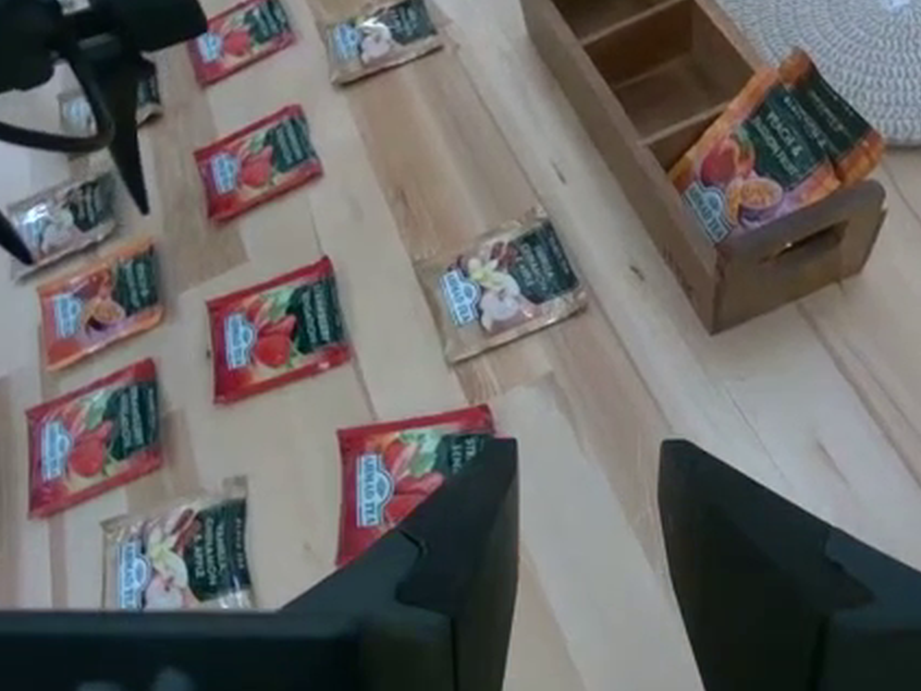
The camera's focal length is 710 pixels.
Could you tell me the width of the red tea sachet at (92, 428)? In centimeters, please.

7.4 cm

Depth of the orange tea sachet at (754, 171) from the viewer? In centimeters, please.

30.7 cm

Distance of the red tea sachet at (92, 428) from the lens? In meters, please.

0.373 m

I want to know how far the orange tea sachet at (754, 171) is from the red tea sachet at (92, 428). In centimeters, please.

35.7 cm

